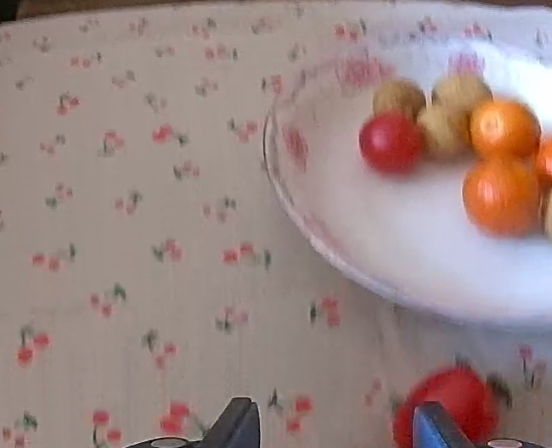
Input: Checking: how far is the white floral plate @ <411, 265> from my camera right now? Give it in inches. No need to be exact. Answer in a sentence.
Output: The white floral plate @ <411, 265> lies at roughly 10 in from the camera.
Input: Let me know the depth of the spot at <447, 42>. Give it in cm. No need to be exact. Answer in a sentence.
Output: Measured from the camera, the spot at <447, 42> is 32 cm away.
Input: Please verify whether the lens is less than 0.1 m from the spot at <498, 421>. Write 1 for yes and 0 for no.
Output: 0
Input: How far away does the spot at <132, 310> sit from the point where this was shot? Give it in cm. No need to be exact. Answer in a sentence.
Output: The spot at <132, 310> sits 24 cm from the camera.
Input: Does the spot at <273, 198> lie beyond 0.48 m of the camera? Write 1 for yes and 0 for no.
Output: 0
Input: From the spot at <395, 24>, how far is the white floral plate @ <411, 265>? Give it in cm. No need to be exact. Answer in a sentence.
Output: Measured point to point, the spot at <395, 24> and the white floral plate @ <411, 265> are 19 cm apart.
